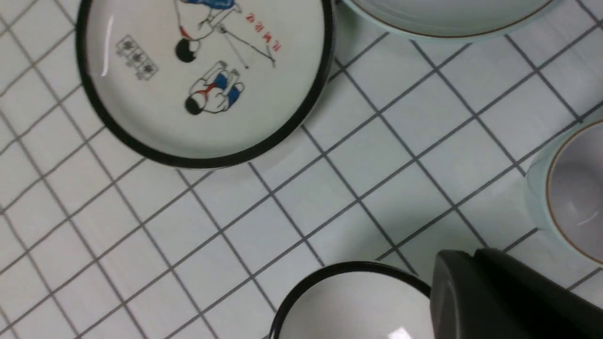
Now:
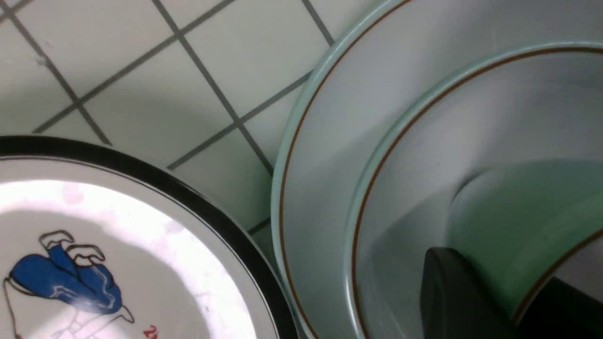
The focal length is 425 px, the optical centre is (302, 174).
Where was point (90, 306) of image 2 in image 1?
[218, 5]
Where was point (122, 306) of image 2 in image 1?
[234, 3]
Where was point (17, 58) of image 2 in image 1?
out of view
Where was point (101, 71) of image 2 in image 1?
out of view
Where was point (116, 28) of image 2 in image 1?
out of view
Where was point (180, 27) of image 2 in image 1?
out of view
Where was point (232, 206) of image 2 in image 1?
out of view
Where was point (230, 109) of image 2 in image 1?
out of view
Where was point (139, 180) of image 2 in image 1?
out of view
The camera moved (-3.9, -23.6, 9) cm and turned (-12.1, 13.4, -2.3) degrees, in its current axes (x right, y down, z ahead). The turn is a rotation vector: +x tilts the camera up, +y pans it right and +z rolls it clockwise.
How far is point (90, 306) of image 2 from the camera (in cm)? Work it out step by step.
Match in image 1: (218, 5)
Lens distortion: small
Corrected for the turn = (218, 5) rotated by (12.1, -13.4, 2.3) degrees = (100, -138)
Parallax in y = -138 - 306 = -444 px
Pixels from centre = -138 - 174 = -312 px
Depth = (focal length * move down - pixels from centre * move ahead) / parallax = (425 * (-23.6) - (-312) * 9) / (-444) = (-10030 - (-2808)) / (-444) = -7222 / (-444) = 16.3 cm
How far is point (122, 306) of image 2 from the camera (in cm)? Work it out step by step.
Match in image 1: (234, 3)
Lens distortion: small
Corrected for the turn = (234, 3) rotated by (12.1, -13.4, 2.3) degrees = (120, -137)
Parallax in y = -137 - 306 = -443 px
Pixels from centre = -137 - 174 = -311 px
Depth = (focal length * move down - pixels from centre * move ahead) / parallax = (425 * (-23.6) - (-311) * 9) / (-443) = (-10030 - (-2799)) / (-443) = -7231 / (-443) = 16.3 cm
